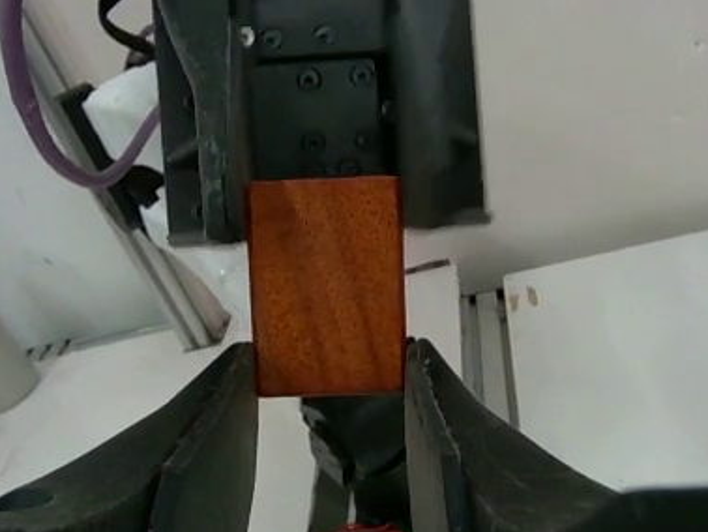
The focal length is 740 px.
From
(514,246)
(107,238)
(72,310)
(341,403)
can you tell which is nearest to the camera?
(341,403)

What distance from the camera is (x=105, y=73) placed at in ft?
2.300

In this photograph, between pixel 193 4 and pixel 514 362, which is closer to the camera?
pixel 193 4

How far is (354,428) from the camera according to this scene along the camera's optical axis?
0.474m

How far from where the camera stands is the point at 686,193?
715 mm

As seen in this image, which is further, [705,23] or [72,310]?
[72,310]

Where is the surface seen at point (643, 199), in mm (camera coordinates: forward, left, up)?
(725, -285, 66)

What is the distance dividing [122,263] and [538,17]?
553 mm

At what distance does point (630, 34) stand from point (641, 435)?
34.1cm

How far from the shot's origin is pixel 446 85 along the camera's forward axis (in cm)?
16.3

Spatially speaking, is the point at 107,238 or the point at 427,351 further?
the point at 107,238

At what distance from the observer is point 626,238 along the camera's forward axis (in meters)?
0.752

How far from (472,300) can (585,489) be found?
27.30 inches

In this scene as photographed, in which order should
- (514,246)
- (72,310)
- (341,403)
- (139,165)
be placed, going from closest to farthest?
1. (341,403)
2. (139,165)
3. (514,246)
4. (72,310)

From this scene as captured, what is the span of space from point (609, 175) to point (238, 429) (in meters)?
0.658

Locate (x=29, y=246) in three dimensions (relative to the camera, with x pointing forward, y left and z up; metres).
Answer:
(0.905, 0.398, 0.024)

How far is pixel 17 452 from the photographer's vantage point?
0.799 metres

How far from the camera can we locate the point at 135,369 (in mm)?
855

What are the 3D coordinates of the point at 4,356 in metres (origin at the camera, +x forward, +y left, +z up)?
(0.854, 0.404, -0.105)

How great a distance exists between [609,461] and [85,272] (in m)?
0.656

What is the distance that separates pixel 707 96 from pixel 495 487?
681mm

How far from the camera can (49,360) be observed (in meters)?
0.940

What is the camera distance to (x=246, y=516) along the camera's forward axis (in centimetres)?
13.2
